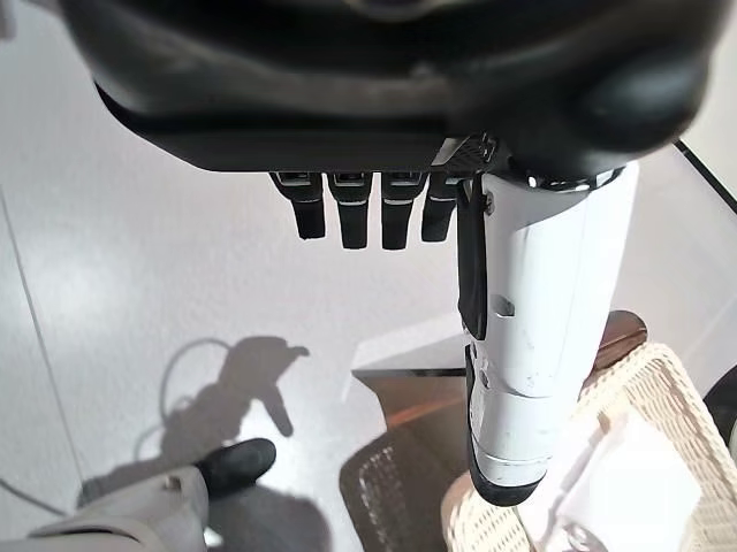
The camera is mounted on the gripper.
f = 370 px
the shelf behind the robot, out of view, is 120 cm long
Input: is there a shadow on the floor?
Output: yes, there is
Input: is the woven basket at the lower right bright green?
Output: no, it's cream or beige
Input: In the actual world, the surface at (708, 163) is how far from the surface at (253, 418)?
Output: 192.7 centimetres
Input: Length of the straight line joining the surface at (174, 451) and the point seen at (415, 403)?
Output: 39.6 centimetres
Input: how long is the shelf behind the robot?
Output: the shelf is 120 cm long.
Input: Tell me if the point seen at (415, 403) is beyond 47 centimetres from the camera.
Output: yes
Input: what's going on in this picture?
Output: a black and white robot hand hangs over a pale, shiny floor, with a woven basket holding something white and a brown object nearby.
